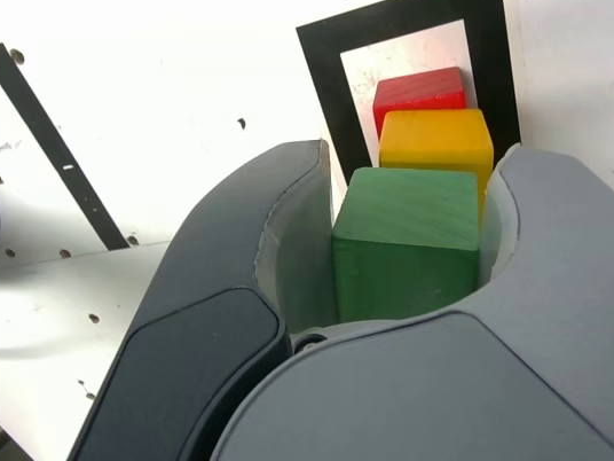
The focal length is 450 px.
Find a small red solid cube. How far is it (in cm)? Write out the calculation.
Location: (437, 88)
Edge pixels: (374, 110), (463, 88)
Apparent size = sqrt((463 - 374)^2 + (110 - 88)^2) = 92 px
True size: about 3.9 cm
Distance = focal length * true size / apparent size = 450 * 3.9 / 92 = 19.1 cm
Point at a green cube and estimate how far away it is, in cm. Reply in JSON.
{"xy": [406, 231], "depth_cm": 12.1}
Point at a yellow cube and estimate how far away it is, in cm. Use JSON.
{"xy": [424, 139], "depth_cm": 17.1}
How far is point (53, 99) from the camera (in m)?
0.27
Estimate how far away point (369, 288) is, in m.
0.12
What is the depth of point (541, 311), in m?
0.06
